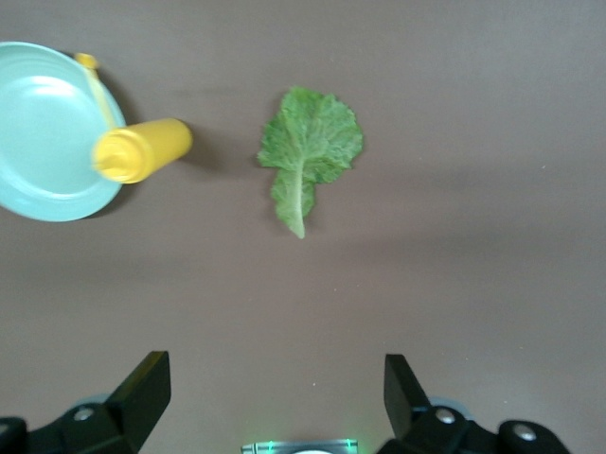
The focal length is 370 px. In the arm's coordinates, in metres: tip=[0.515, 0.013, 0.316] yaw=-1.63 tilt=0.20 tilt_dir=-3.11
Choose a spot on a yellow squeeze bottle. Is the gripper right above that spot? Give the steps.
Yellow squeeze bottle: at (129, 153)
Going straight down, the gripper lands at: (289, 203)
Gap right in the image ≈ -0.128 m
Gap up in the image ≈ 0.076 m
Image right, in the arm's axes = (cos(yaw), sin(yaw)) = (cos(-1.63), sin(-1.63)) = (-0.059, -0.998)
Image up, in the arm's axes = (-sin(yaw), cos(yaw)) = (0.998, -0.059)
Move = gap right · image right + gap up · image up = -0.128 · (-0.059, -0.998) + 0.076 · (0.998, -0.059) = (0.083, 0.123) m
Target = tip + move = (0.515, 0.013) + (0.083, 0.123) = (0.598, 0.136) m
Length of the move = √(0.083² + 0.123²) = 0.148 m
Lined up (within 0.02 m)? 0.148 ≥ 0.02, so no
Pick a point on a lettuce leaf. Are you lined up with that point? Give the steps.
Lettuce leaf: at (312, 141)
Going straight down, the gripper lands at: (289, 203)
Gap right in the image ≈ 0.029 m
Gap up in the image ≈ 0.073 m
Image right, in the arm's axes = (cos(yaw), sin(yaw)) = (cos(-1.63), sin(-1.63)) = (-0.059, -0.998)
Image up, in the arm's axes = (-sin(yaw), cos(yaw)) = (0.998, -0.059)
Move = gap right · image right + gap up · image up = 0.029 · (-0.059, -0.998) + 0.073 · (0.998, -0.059) = (0.071, -0.033) m
Target = tip + move = (0.515, 0.013) + (0.071, -0.033) = (0.586, -0.020) m
Length of the move = √(0.071² + (-0.033)²) = 0.078 m
Lined up (within 0.02 m)? 0.078 ≥ 0.02, so no
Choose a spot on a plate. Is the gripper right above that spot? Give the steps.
Plate: at (53, 125)
Going straight down, the gripper lands at: (289, 203)
Gap right in the image ≈ -0.275 m
Gap up in the image ≈ 0.094 m
Image right, in the arm's axes = (cos(yaw), sin(yaw)) = (cos(-1.63), sin(-1.63)) = (-0.059, -0.998)
Image up, in the arm's axes = (-sin(yaw), cos(yaw)) = (0.998, -0.059)
Move = gap right · image right + gap up · image up = -0.275 · (-0.059, -0.998) + 0.094 · (0.998, -0.059) = (0.110, 0.269) m
Target = tip + move = (0.515, 0.013) + (0.110, 0.269) = (0.625, 0.282) m
Length of the move = √(0.110² + 0.269²) = 0.291 m
Lined up (within 0.02 m)? 0.291 ≥ 0.02, so no
